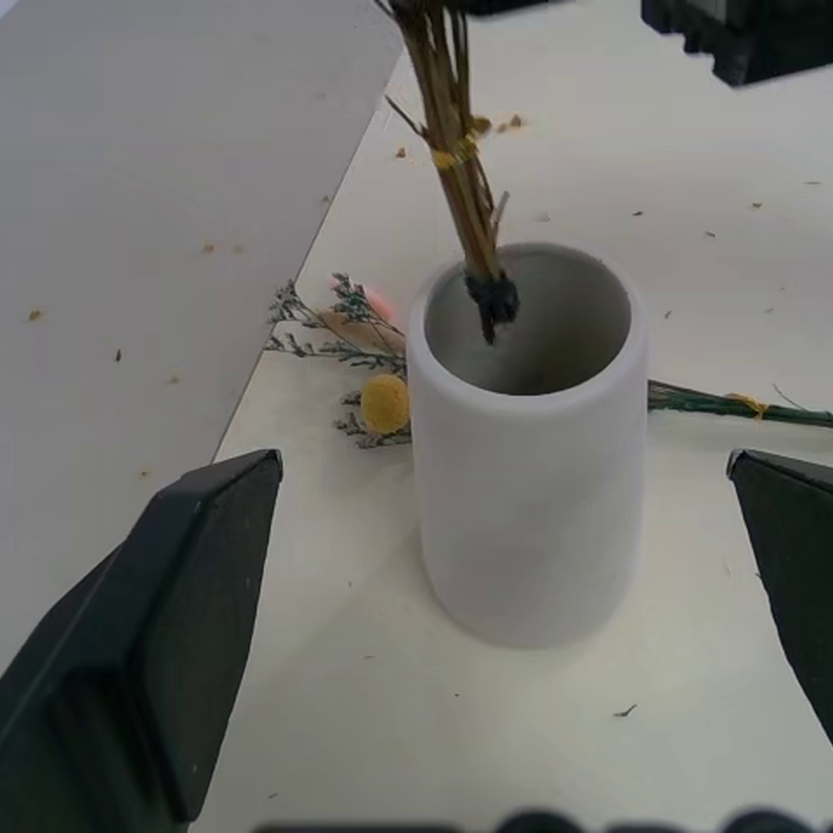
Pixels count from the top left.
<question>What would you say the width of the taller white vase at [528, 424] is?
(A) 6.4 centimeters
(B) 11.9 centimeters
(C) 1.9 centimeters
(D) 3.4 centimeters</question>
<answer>(A)</answer>
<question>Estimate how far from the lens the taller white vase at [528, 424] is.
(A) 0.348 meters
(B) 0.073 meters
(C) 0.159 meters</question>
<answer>(C)</answer>
